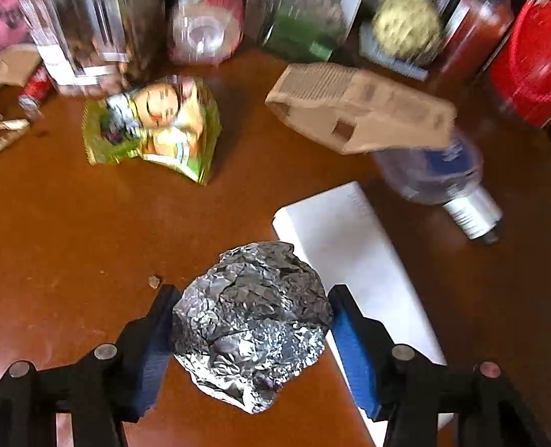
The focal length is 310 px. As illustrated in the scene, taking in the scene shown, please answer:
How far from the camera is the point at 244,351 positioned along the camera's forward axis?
88 millimetres

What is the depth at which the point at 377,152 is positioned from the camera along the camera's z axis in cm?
22.0

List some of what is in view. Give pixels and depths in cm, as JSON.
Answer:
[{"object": "green snack wrapper", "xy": [153, 125], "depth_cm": 18.7}, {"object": "flat white box", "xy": [355, 272], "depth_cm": 16.7}, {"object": "crumpled foil ball", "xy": [249, 324], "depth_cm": 9.0}, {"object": "brown paper pouch", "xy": [360, 115], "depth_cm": 19.2}, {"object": "brown table", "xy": [51, 241], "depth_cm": 16.3}]

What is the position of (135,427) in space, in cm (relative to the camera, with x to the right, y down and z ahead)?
(-7.6, 11.5, 13.4)

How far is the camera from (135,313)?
159 mm

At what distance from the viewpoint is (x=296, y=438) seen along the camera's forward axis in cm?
14.6

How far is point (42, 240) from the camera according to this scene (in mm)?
162

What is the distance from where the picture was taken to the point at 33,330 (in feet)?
0.463

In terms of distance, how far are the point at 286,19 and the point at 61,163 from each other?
0.693 ft

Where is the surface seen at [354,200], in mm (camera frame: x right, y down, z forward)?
(49, -14, 188)

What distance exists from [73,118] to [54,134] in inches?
0.78

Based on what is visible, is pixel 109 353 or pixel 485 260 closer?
pixel 109 353

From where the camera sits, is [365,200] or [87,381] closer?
[87,381]

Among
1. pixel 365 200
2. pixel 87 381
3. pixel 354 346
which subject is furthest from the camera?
pixel 365 200

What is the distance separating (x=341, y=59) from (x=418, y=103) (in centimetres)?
10.6

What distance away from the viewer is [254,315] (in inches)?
3.60

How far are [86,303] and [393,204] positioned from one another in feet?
0.688

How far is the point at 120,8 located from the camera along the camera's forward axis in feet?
0.432
